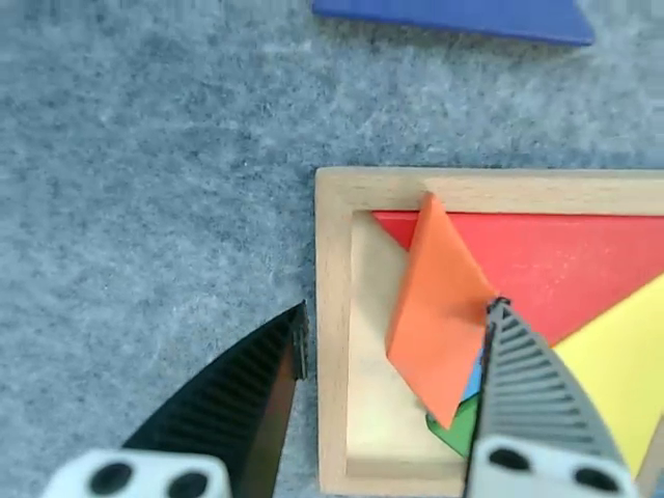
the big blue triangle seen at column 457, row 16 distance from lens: 10.7 centimetres.
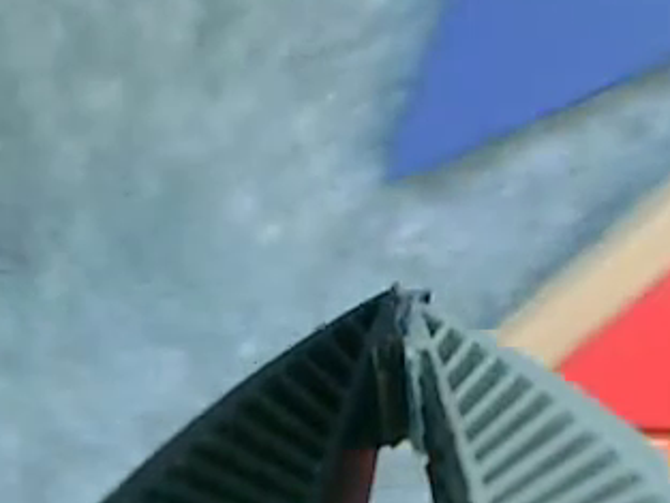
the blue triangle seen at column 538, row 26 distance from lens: 15.1 centimetres.
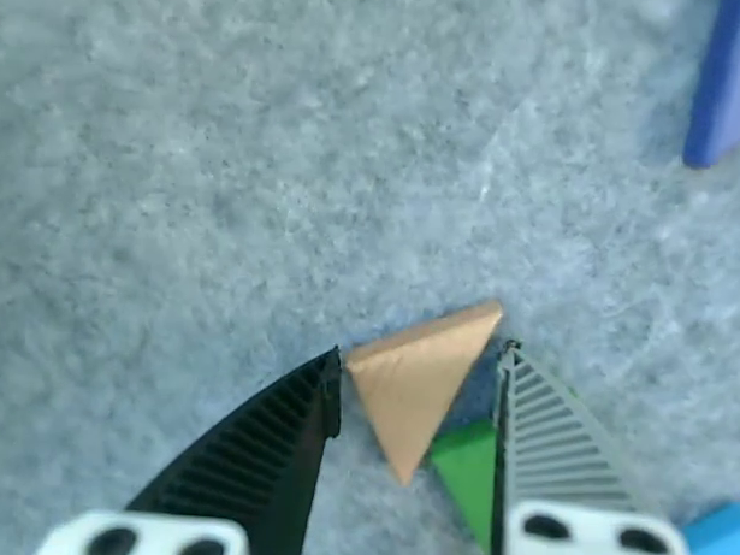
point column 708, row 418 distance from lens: 12.2 centimetres.
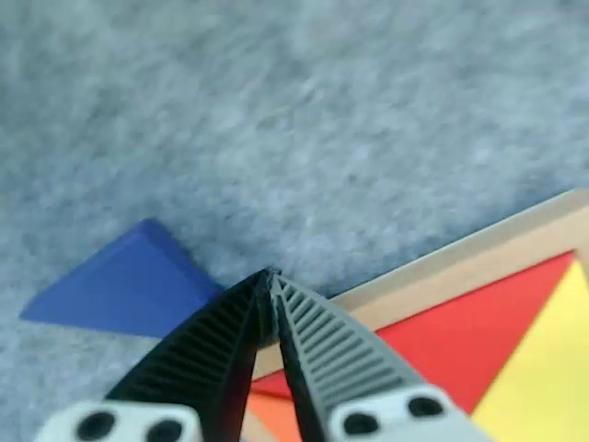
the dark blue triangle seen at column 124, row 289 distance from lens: 11.4 centimetres.
